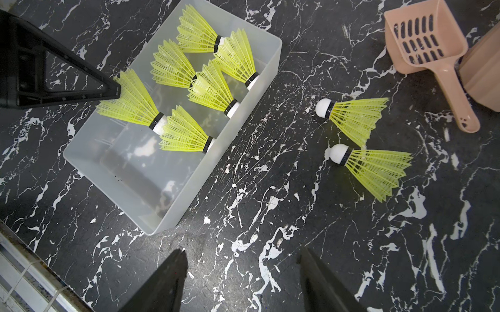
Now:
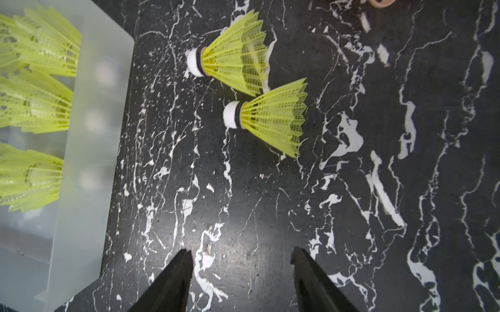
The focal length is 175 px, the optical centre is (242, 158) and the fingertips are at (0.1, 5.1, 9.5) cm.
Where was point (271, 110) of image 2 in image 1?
[383, 163]
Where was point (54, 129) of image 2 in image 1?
[208, 105]
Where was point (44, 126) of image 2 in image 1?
[203, 100]
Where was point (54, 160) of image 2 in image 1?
[197, 124]
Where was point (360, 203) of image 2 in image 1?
[412, 259]
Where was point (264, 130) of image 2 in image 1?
[371, 174]
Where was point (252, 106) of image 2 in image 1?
[363, 154]
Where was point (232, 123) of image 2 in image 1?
[339, 158]
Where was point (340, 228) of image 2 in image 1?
[392, 272]
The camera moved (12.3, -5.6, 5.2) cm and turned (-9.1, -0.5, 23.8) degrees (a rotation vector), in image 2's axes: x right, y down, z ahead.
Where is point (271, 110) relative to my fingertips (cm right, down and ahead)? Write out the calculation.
Same point in image 1: (383, 163)
Lens distortion: small
Without the rotation = (383, 163) rotated by (9.1, 0.5, -23.8) degrees = (374, 75)
Disparity in x = 374 - 271 = 103 px
Pixels from centre = 374 - 242 = 132 px
Depth = (focal length * move right - pixels from centre * move ahead) / disparity = (175 * 12.3 - 132 * 5.2) / 103 = (2152.5 - 686.4) / 103 = 1466.1 / 103 = 14.2 cm
Right of the camera ~ 2.4 cm
Down from the camera ~ -3.6 cm
From the fingertips = (right, down, depth) - fingertips = (2.4, -3.6, 14.2) - (0.1, 5.1, 9.5) = (2.3, -8.7, 4.7) cm
Is that point where the fingertips would close? no
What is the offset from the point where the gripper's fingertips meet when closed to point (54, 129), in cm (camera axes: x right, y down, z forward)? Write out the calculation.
Same point in image 1: (208, 105)
Lens distortion: small
Without the rotation = (208, 105) rotated by (9.1, 0.5, -23.8) degrees = (182, 93)
Disparity in x = 182 - 54 = 128 px
Pixels from centre = 182 - 242 = -60 px
Depth = (focal length * move right - pixels from centre * move ahead) / disparity = (175 * 12.3 - (-60) * 5.2) / 128 = (2152.5 - (-312)) / 128 = 2464.5 / 128 = 19.3 cm
Right of the camera ~ -20.8 cm
Down from the camera ~ -3.0 cm
From the fingertips = (right, down, depth) - fingertips = (-20.8, -3.0, 19.3) - (0.1, 5.1, 9.5) = (-20.9, -8.1, 9.8) cm
Is that point where the fingertips would close? no
